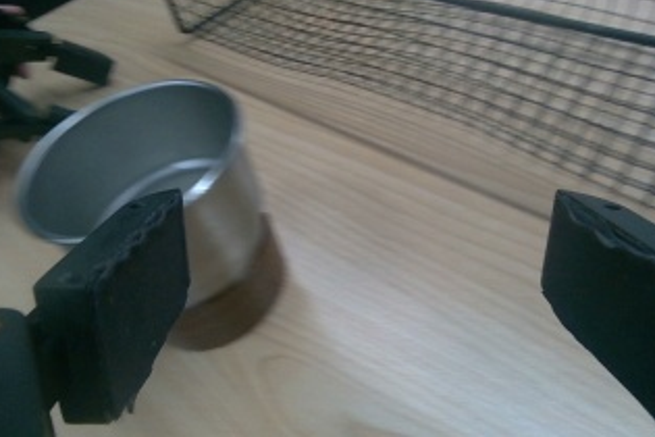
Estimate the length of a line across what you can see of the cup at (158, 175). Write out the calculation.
Physical size ≈ 8.6 cm
Endpoints: (54, 127), (261, 224)
Size in the image = sqrt((261 - 54)^2 + (224 - 127)^2) = 229 px
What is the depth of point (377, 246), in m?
0.21
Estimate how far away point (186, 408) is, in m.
0.17
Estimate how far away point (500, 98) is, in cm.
26.0
